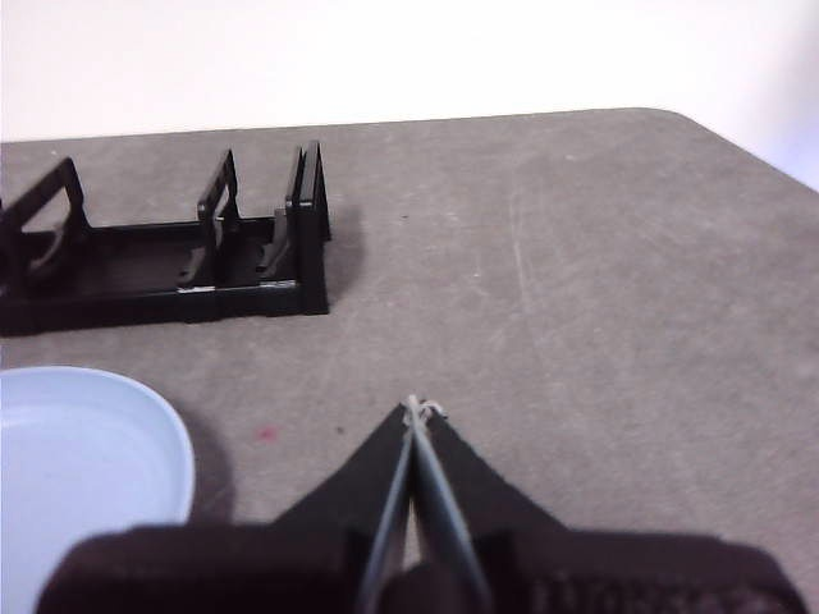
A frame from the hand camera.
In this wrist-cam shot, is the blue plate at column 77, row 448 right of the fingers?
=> no
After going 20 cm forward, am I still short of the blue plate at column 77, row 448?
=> no
